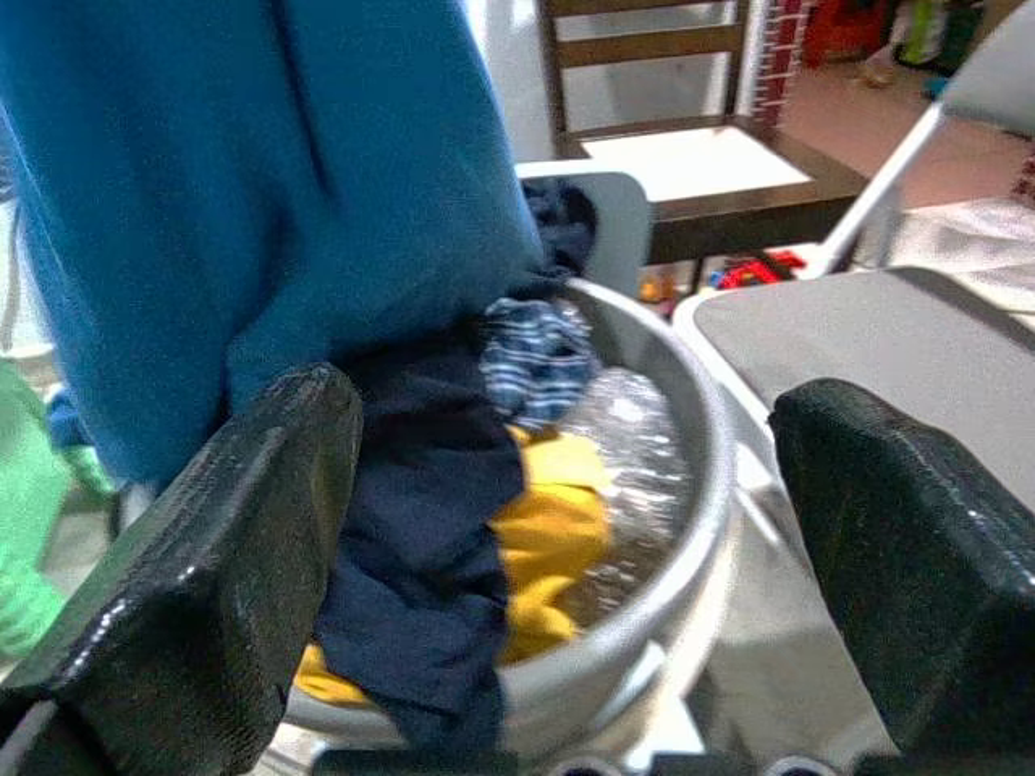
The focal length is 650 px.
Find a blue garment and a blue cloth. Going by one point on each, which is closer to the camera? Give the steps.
Blue garment: pixel (411, 623), depth ≈ 24.7 cm
Blue cloth: pixel (540, 364), depth ≈ 35.8 cm
Compare the depths: 24.7 < 35.8
Closer to the camera: blue garment
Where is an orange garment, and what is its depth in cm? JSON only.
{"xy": [552, 532], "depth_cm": 29.5}
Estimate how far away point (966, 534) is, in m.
0.064
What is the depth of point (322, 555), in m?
0.088
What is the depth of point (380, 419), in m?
0.259
